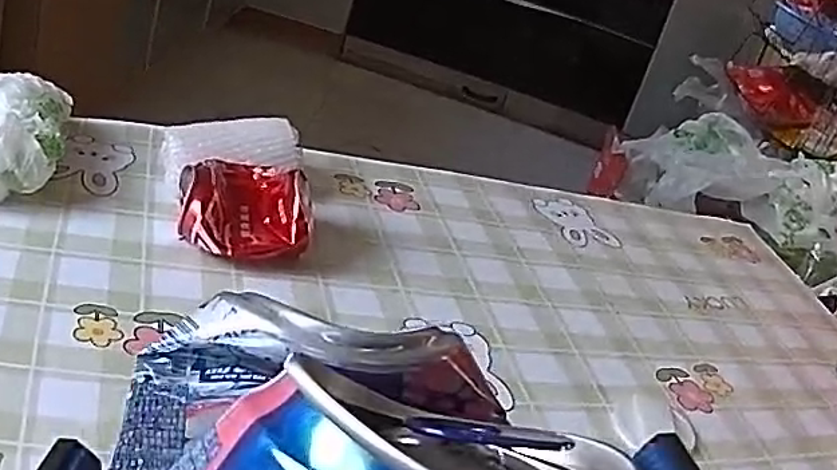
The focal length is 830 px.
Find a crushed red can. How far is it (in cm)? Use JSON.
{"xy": [236, 208], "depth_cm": 61.9}
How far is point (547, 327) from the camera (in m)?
0.642
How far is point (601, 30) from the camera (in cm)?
233.2
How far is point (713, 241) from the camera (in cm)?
88.4
